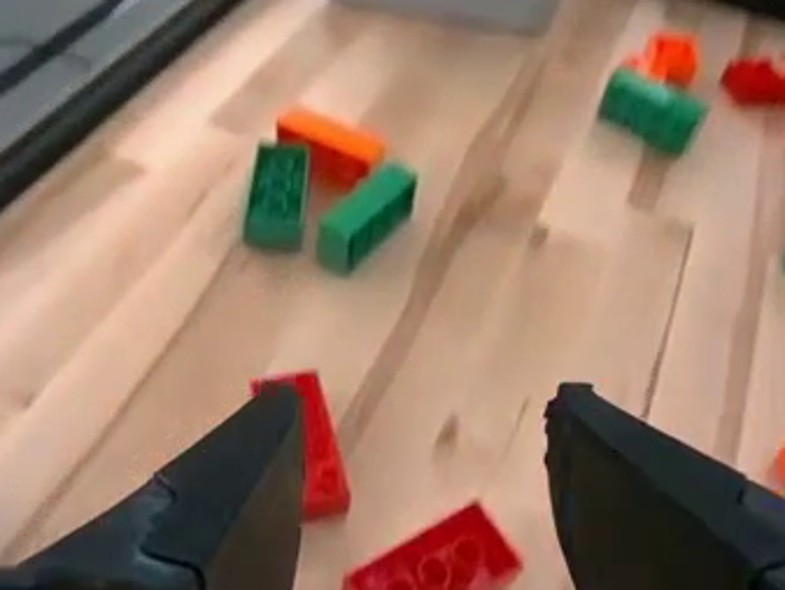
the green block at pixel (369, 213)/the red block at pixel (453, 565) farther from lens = the green block
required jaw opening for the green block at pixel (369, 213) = 0.033m
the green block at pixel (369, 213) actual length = 0.072m
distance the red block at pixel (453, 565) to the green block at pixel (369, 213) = 0.183m
